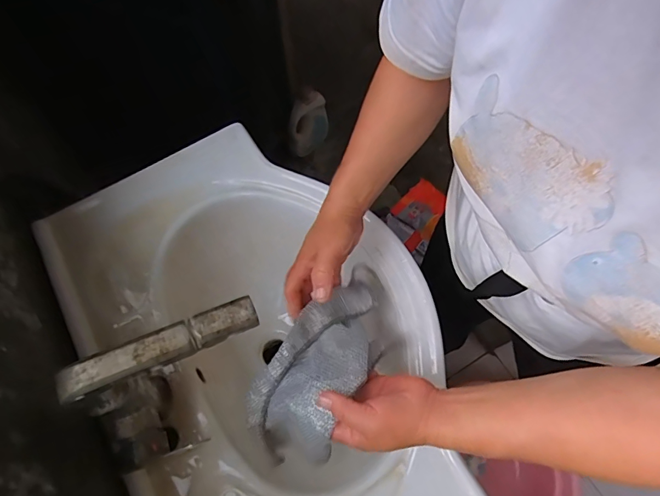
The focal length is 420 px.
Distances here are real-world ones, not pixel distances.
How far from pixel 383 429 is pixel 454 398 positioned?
0.227 feet

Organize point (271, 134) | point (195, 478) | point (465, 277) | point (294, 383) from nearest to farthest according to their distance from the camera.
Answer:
point (294, 383) < point (195, 478) < point (465, 277) < point (271, 134)

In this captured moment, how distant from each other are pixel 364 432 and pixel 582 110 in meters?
0.30

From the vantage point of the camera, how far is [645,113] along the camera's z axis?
203mm

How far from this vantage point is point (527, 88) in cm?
24.0

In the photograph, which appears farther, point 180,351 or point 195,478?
point 195,478

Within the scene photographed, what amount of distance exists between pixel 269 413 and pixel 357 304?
16.8 centimetres

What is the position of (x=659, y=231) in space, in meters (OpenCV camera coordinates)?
(0.174, -0.009, 0.219)

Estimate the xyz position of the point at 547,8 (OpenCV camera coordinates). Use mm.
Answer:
(112, -123, 215)

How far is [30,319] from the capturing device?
464mm

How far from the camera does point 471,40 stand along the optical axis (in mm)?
267

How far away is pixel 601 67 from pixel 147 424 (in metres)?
0.47

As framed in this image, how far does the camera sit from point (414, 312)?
524 mm

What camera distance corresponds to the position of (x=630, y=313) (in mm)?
256

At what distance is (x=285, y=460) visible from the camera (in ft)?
1.57

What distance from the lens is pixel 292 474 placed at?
1.547ft

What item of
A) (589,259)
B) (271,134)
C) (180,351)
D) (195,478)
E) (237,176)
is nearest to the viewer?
(589,259)

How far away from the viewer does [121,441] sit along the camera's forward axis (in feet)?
1.34

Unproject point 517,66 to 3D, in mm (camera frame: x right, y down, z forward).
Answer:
(109, -105, 242)

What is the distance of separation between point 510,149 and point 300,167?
1273 millimetres

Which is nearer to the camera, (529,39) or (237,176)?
(529,39)

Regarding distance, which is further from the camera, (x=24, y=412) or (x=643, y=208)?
(x=24, y=412)

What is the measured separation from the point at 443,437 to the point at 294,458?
0.659 ft
